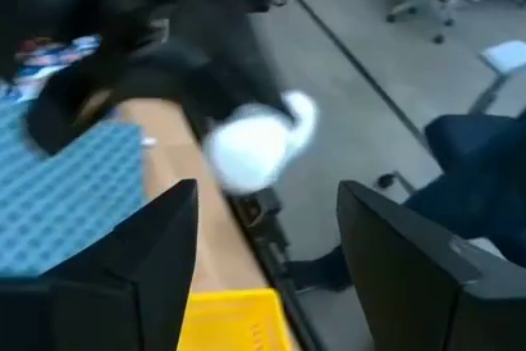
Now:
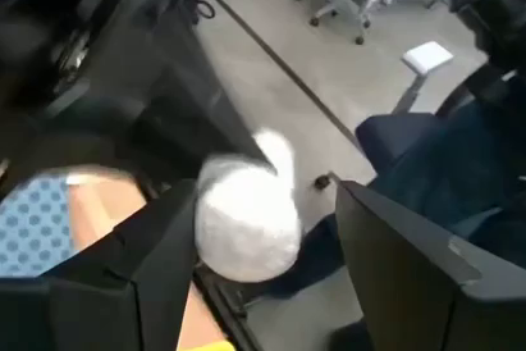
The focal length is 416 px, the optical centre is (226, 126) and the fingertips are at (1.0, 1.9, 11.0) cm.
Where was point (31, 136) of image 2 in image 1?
[126, 71]
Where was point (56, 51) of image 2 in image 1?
[146, 13]
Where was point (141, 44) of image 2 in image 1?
[208, 15]
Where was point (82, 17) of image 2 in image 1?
out of view
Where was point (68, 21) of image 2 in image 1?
out of view
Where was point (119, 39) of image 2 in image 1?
[191, 9]
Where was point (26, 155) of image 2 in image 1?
[125, 82]
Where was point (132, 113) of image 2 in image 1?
[193, 64]
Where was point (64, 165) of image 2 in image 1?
[148, 97]
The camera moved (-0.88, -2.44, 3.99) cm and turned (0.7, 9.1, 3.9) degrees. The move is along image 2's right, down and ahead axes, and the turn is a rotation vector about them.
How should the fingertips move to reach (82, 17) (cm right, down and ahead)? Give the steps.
Match in image 1: out of view, so can't triangulate
Estimated depth ~ 14.0 cm
Right of the camera = (x - centre x) * depth / focal length = (82 - 226) * 14.0 / 416 = -4.8 cm
Down from the camera = (y - centre y) * depth / focal length = (17 - 126) * 14.0 / 416 = -3.7 cm
From the fingertips = (right, down, depth) - fingertips = (-4.8, -3.7, 14.0) - (1.0, 1.9, 11.0) = (-5.8, -5.6, 3.0) cm
If I closed now, would that point be between the fingertips? no
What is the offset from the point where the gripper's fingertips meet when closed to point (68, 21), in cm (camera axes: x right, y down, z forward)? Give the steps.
Match in image 1: out of view, so can't triangulate
Estimated depth ~ 14.0 cm
Right of the camera = (x - centre x) * depth / focal length = (68 - 226) * 14.0 / 416 = -5.3 cm
Down from the camera = (y - centre y) * depth / focal length = (21 - 126) * 14.0 / 416 = -3.5 cm
From the fingertips = (right, down, depth) - fingertips = (-5.3, -3.5, 14.0) - (1.0, 1.9, 11.0) = (-6.3, -5.4, 3.0) cm
If I closed now, would that point be between the fingertips? no
